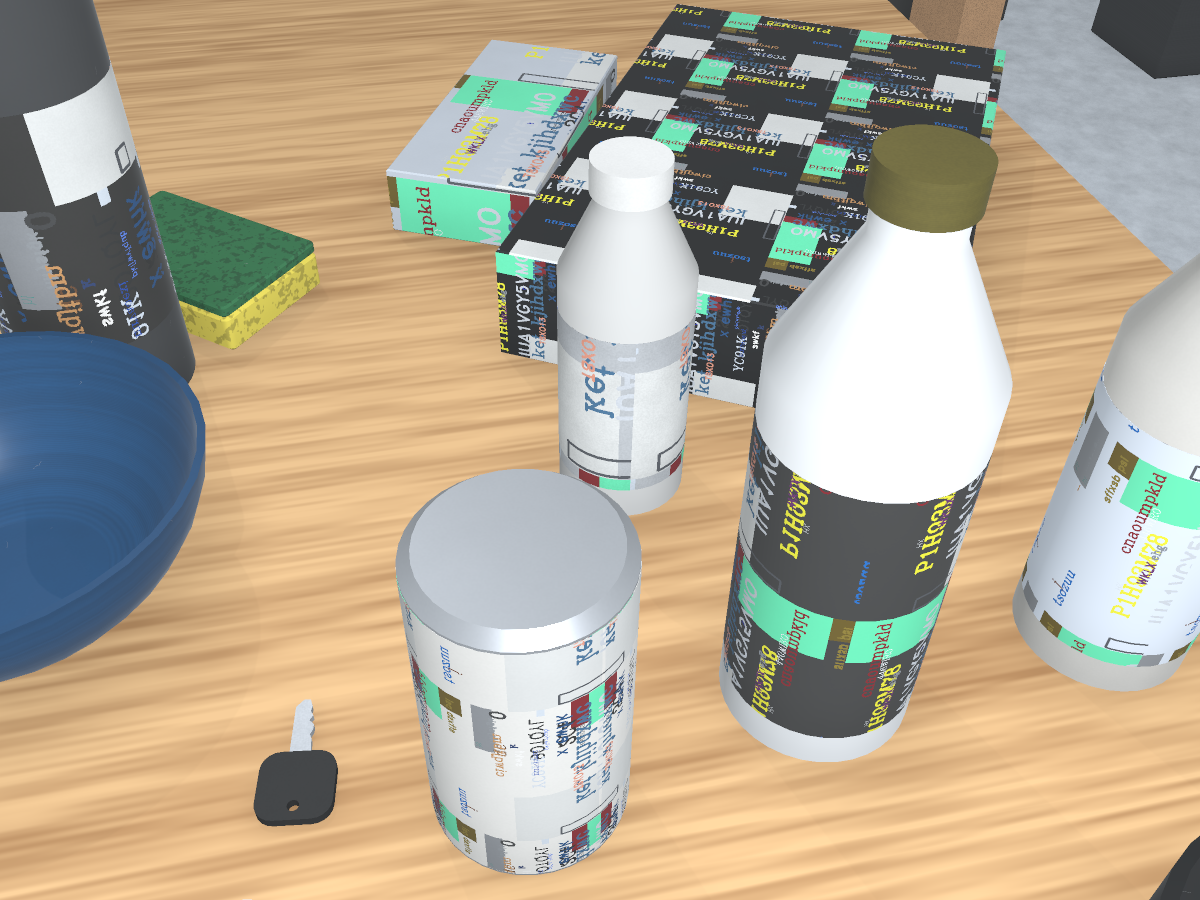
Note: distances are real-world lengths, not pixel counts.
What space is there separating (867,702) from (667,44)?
45.8 cm

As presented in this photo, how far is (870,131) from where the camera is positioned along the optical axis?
0.61 metres

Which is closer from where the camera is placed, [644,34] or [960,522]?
[960,522]

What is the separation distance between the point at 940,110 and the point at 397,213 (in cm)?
30.6

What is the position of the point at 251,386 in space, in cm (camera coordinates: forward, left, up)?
(54.3, 16.5, 3.0)

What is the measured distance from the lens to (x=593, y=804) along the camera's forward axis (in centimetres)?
34.7

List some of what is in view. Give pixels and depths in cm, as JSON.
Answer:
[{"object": "box", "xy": [497, 140], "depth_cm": 64.5}, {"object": "bottle", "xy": [626, 329], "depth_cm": 41.8}]

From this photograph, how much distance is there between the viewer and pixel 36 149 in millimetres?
431

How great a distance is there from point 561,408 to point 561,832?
0.18m

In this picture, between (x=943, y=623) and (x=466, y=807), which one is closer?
(x=466, y=807)

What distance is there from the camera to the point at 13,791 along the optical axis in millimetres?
385

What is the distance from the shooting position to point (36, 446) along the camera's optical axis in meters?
0.48

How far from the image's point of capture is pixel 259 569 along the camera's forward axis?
18.06 inches

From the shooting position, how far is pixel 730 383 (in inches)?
20.88

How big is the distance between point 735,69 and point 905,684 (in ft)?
1.36

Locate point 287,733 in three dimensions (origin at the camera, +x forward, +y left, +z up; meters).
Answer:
(0.403, 0.110, -0.100)

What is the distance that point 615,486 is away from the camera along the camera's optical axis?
0.47 m

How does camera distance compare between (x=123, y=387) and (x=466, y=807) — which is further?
(x=123, y=387)
